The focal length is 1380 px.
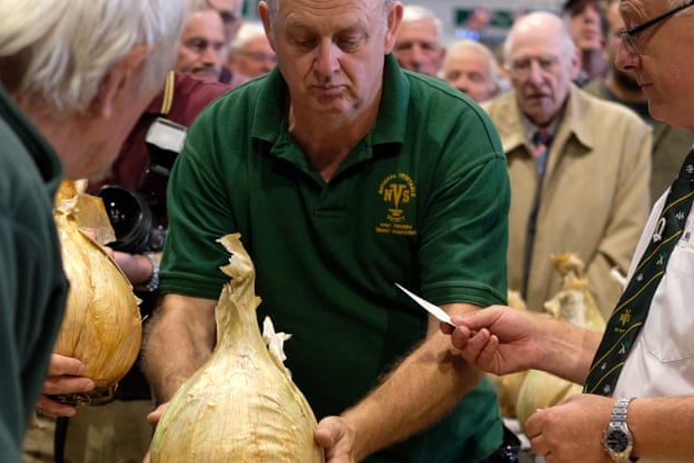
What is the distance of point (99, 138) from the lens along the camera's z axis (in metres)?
1.47

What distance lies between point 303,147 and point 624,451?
954mm

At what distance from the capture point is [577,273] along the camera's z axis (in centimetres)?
369

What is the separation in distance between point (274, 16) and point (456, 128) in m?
0.42

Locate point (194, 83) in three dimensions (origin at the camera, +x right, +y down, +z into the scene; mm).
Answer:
(-385, -374, 3475)

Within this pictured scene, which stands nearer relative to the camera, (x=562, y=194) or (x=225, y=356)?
(x=225, y=356)

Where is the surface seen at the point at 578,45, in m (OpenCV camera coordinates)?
(1.13, -0.90, 6.74)

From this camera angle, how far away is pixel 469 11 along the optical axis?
10.1 m

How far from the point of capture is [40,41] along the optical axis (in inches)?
53.2

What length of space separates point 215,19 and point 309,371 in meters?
2.78

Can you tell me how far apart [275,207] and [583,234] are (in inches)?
92.0

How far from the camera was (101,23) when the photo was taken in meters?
1.36

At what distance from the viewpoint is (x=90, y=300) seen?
7.49 ft

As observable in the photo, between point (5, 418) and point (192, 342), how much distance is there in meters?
1.37

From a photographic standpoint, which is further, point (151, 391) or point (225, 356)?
point (151, 391)

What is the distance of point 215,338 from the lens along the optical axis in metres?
2.72

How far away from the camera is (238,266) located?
2.12 metres

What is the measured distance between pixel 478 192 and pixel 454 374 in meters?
0.35

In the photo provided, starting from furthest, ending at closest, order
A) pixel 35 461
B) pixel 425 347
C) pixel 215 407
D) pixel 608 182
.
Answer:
pixel 608 182
pixel 35 461
pixel 425 347
pixel 215 407

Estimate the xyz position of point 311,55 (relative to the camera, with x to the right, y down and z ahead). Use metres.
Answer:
(-0.07, -0.33, 2.59)

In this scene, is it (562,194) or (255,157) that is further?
(562,194)

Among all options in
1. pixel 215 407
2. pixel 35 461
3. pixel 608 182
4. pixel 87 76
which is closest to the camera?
pixel 87 76

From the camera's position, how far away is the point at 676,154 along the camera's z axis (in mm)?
5416
